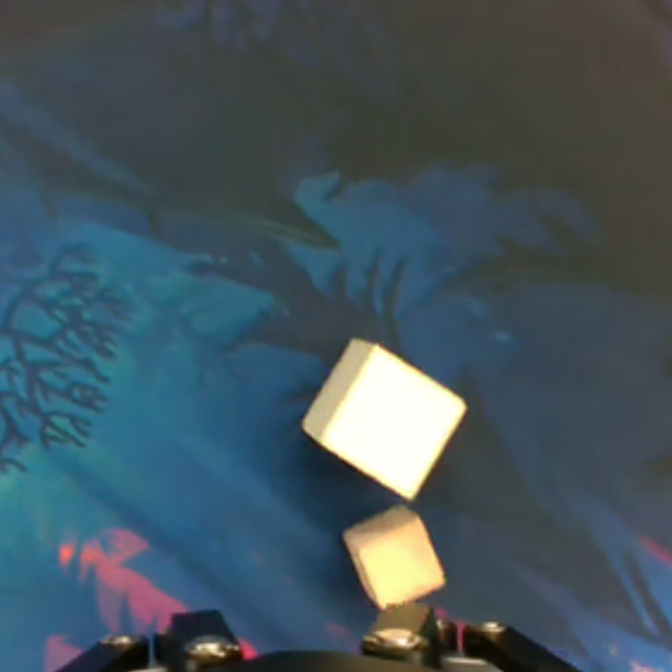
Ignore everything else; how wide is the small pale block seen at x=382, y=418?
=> I'd put it at 38 millimetres.
